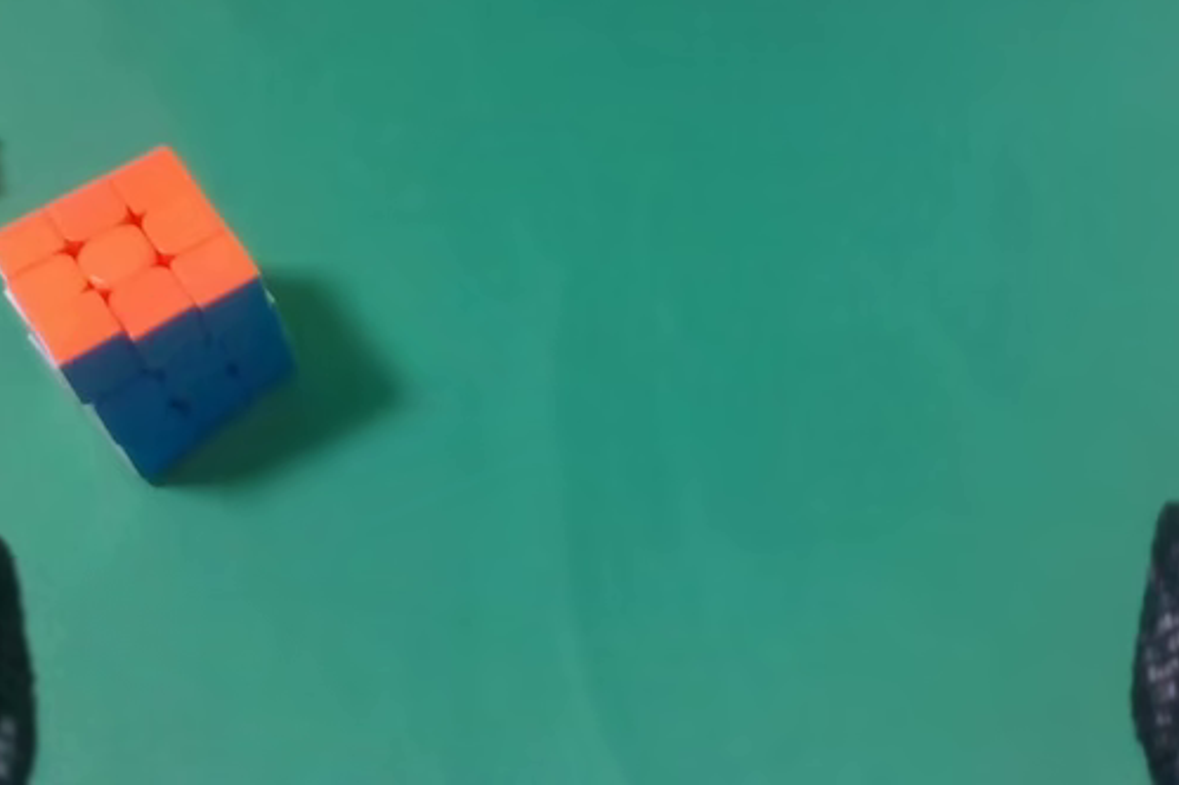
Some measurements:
Test: the cube width greater than 14 centimetres?
No
